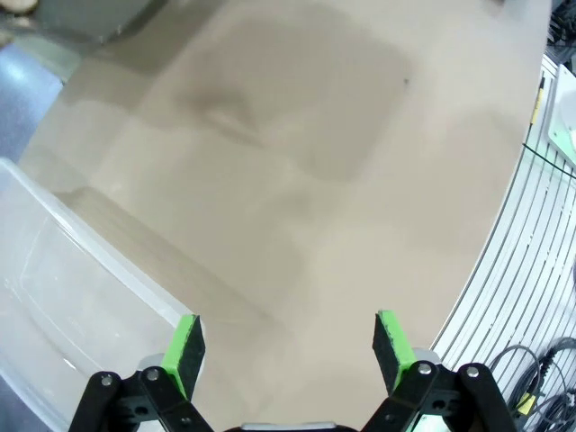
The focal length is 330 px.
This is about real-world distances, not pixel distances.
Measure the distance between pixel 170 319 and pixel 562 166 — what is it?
75.5 centimetres

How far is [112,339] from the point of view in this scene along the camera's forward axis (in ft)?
1.08

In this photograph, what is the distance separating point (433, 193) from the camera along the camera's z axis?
349 mm

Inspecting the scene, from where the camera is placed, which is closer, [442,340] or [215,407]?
[215,407]

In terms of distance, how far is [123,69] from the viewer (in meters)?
0.36

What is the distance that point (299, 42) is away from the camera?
1.189 ft

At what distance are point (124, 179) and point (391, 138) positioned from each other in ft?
1.03

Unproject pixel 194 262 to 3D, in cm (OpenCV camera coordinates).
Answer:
(-10.1, 4.6, 33.8)

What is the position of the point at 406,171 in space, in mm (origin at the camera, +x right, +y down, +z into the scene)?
(133, -55, 351)

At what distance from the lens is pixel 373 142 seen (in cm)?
35.3

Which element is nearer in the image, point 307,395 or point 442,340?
point 307,395

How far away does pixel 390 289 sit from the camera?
0.34 m

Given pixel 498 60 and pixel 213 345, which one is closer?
pixel 213 345

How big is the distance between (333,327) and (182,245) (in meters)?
0.19

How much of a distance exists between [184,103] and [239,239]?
17.5cm

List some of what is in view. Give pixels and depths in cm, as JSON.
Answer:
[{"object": "box", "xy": [54, 298], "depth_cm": 33.0}]

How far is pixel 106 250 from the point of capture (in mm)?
337

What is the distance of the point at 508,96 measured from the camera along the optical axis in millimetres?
364
